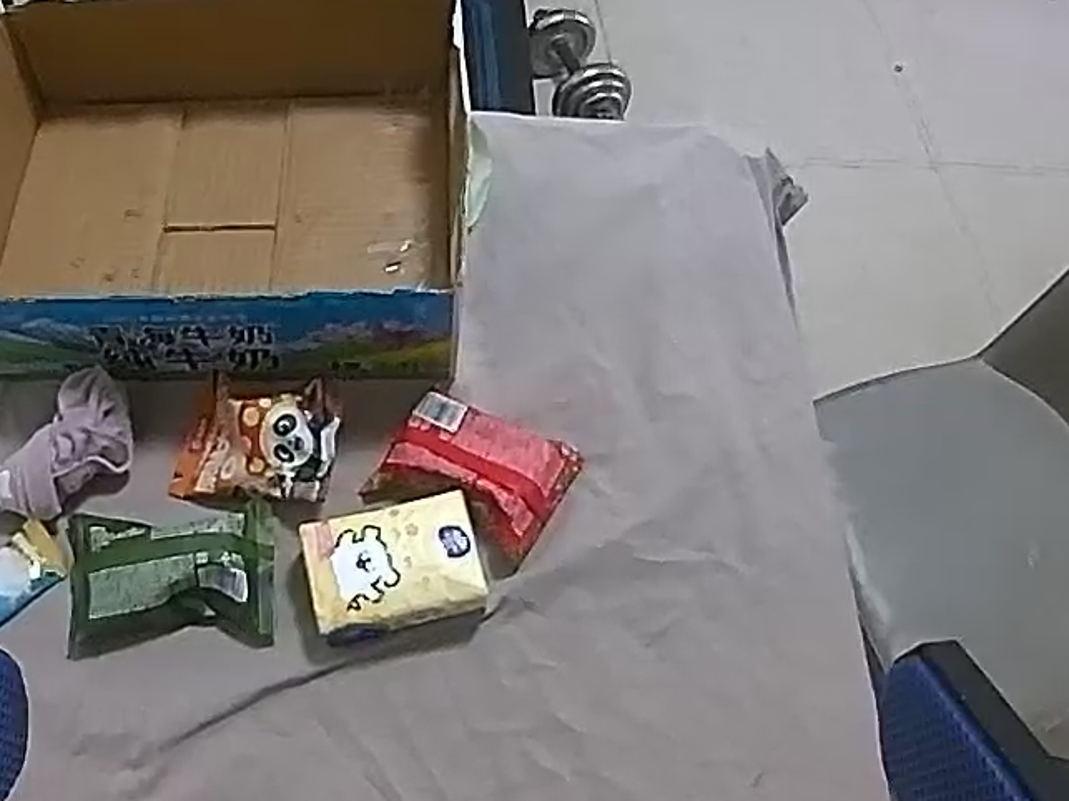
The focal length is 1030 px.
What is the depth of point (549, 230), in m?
0.67
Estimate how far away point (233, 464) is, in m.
0.56
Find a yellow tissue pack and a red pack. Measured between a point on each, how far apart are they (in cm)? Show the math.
Yellow tissue pack: at (396, 569), depth ≈ 52.3 cm
Red pack: at (479, 472), depth ≈ 55.9 cm
Gap across the image ≈ 6.3 cm
Depth gap = 55.9 - 52.3 = 3.6 cm
Distance = √(gap across the image² + depth gap²) = √(6.3² + 3.6²) = 7.3 cm
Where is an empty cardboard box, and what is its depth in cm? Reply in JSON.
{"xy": [193, 180], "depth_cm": 67.9}
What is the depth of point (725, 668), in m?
0.53
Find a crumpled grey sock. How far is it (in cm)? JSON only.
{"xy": [64, 461], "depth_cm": 55.7}
